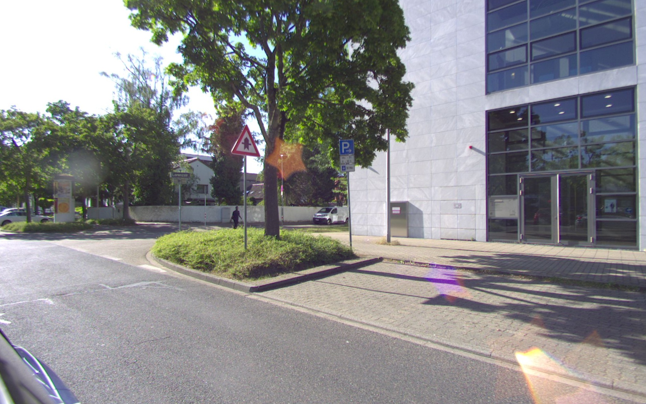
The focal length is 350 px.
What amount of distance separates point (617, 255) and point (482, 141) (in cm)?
611

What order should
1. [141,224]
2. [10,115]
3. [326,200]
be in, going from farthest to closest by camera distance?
[326,200] > [141,224] > [10,115]

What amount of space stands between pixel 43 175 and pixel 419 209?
30260mm

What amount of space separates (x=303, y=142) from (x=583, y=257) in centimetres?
960

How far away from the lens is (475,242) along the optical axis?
1372cm

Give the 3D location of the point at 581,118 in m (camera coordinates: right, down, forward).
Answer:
(9.01, -2.81, 12.16)

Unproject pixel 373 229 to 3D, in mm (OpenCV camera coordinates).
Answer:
(2537, 1363, 17533)

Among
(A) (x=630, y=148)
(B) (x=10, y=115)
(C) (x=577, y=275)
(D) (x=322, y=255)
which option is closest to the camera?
(C) (x=577, y=275)

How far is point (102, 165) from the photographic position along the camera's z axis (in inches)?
919

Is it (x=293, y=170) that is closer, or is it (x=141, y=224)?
(x=141, y=224)

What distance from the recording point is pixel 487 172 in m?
14.1

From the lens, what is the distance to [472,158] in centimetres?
1449

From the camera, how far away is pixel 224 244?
30.0 feet

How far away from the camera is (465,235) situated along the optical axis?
1462cm

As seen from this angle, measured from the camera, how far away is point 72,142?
23877 mm

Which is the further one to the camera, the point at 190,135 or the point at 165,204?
the point at 190,135

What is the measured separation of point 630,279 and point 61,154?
29.1 metres

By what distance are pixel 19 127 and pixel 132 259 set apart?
68.1ft

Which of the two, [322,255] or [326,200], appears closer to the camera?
[322,255]

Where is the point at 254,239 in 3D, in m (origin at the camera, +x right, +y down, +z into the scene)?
(-1.80, 0.95, 9.11)

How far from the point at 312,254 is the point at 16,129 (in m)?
26.0

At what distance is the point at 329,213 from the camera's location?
3678cm

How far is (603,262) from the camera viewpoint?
8.65 metres
